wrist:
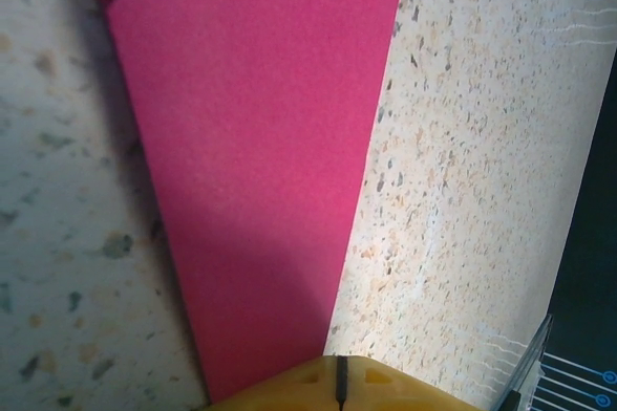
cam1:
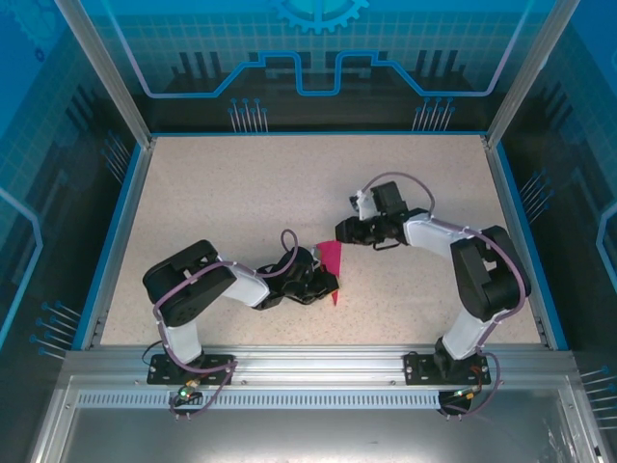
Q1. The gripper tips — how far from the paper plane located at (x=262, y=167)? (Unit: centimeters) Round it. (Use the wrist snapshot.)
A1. 5

